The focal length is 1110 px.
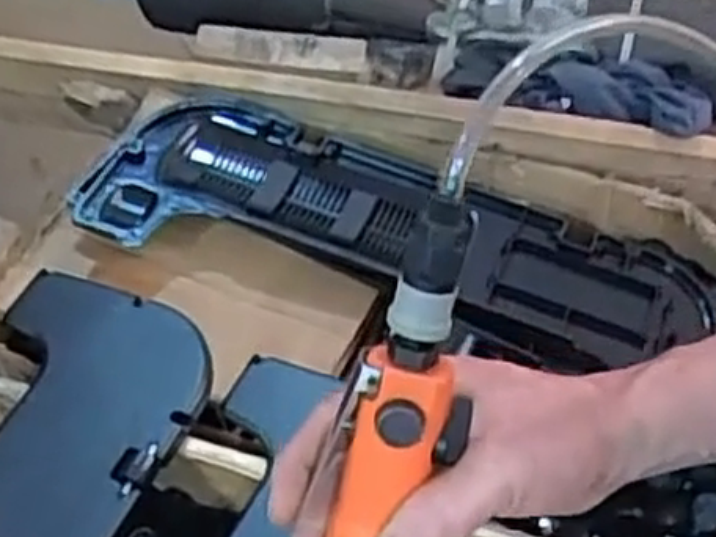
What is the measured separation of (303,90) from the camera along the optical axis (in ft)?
3.156

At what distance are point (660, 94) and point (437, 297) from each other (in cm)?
52.8

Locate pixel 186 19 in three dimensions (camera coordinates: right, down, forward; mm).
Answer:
(-176, -256, 1185)

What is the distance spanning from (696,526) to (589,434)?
13.56 inches

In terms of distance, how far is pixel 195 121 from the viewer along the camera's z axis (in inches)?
36.93

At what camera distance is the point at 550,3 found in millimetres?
984

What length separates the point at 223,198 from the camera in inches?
35.50

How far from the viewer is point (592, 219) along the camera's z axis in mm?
940

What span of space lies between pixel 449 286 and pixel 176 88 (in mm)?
612

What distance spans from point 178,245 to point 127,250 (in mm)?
39

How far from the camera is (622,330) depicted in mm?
829

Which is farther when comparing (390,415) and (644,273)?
(644,273)

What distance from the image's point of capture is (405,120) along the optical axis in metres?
0.952

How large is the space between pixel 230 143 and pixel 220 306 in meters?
0.152

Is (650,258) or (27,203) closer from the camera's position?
(650,258)

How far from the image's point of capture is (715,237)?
870mm

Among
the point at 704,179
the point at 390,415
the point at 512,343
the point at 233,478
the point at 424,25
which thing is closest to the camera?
the point at 390,415

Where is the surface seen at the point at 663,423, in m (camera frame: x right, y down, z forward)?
(0.133, 0.067, 0.474)

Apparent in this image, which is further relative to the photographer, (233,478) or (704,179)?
(704,179)

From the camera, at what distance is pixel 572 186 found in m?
0.927

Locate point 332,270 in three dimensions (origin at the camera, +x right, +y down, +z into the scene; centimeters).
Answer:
(-2.0, 0.2, 86.7)

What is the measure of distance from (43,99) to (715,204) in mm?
629

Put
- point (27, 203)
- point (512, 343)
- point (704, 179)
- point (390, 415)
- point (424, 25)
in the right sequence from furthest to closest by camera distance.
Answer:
1. point (27, 203)
2. point (424, 25)
3. point (704, 179)
4. point (512, 343)
5. point (390, 415)
